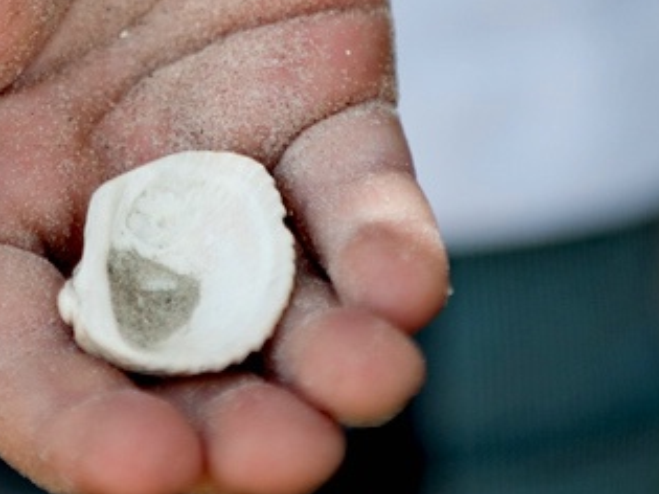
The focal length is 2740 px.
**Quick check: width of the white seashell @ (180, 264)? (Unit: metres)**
Best guess: 0.027 m.

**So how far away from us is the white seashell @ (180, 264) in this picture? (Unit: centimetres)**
Roughly 30.7 cm.

